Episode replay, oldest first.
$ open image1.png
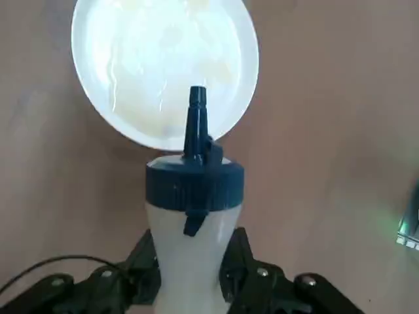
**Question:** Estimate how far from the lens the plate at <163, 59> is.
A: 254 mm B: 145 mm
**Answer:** A

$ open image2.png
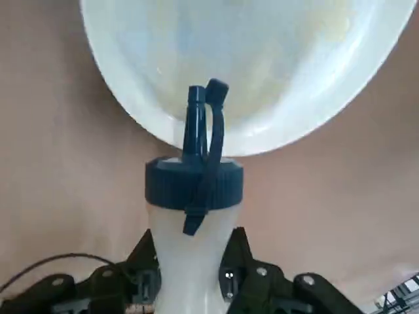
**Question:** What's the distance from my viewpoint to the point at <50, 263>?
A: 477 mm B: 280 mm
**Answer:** B

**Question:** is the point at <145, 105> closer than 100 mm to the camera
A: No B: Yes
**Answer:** A

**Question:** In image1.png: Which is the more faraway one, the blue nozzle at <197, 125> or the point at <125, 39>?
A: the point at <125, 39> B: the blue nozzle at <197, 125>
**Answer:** A

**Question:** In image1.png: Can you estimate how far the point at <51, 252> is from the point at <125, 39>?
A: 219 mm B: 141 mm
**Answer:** A

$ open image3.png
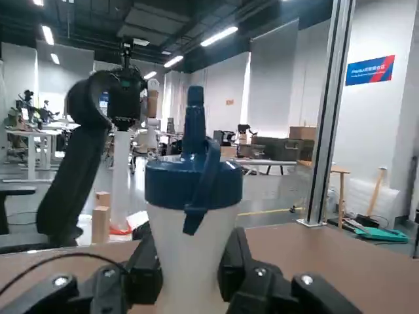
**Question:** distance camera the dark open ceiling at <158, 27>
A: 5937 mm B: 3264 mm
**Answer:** A

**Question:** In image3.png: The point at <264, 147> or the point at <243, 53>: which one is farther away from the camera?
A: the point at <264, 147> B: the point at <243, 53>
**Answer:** B

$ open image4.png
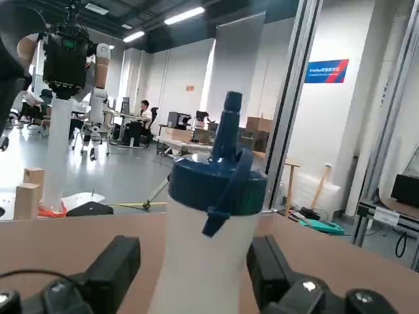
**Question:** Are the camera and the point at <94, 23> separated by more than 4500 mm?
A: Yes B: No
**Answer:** A

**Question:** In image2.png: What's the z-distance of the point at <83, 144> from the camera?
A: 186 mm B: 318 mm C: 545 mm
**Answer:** A

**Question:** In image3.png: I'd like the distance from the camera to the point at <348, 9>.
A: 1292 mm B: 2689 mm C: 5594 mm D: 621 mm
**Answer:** D

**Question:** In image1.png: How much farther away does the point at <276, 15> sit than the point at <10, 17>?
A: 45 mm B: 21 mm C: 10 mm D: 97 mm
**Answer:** D

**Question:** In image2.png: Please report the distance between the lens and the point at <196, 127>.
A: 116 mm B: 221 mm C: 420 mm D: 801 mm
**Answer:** A

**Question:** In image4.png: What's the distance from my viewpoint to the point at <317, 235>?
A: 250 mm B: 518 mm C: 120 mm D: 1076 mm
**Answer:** B

